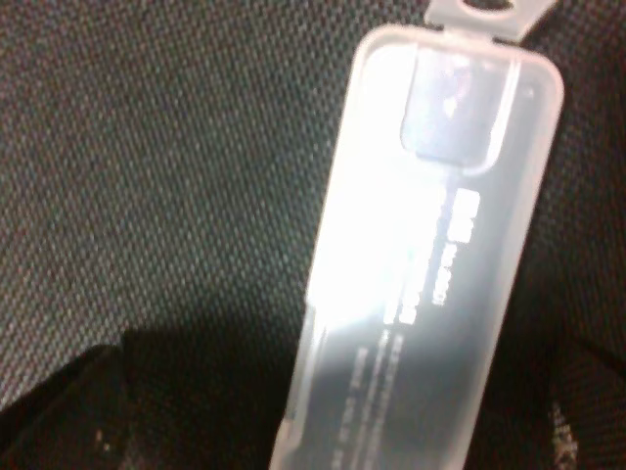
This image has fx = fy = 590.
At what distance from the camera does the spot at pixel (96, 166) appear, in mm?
127mm.
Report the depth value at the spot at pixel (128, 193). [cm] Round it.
13cm.
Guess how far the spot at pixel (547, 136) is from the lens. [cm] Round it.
11cm.
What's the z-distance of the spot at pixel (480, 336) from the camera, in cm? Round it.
11cm.
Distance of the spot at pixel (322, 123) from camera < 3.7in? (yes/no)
No.
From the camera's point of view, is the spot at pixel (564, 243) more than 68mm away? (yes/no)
Yes.
